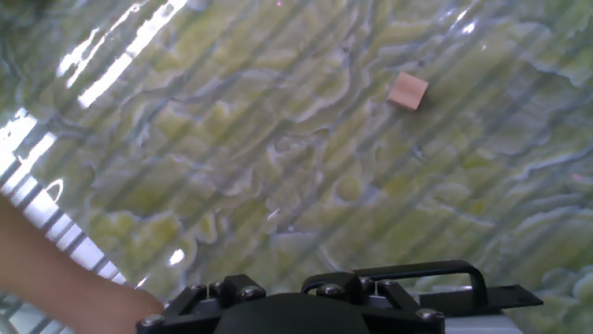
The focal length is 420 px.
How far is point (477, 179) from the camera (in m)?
0.45
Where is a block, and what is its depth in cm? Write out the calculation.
Pixel: (409, 89)
Edges: (393, 84), (421, 97)
Size in the image = sqrt((421 - 393)^2 + (97 - 84)^2) = 31 px
Actual size ≈ 3.1 cm
Distance from the camera = focal length * actual size / size in the image = 420 * 3.1 / 31 = 42.0 cm
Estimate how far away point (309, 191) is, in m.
0.47
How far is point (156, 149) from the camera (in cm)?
49.1
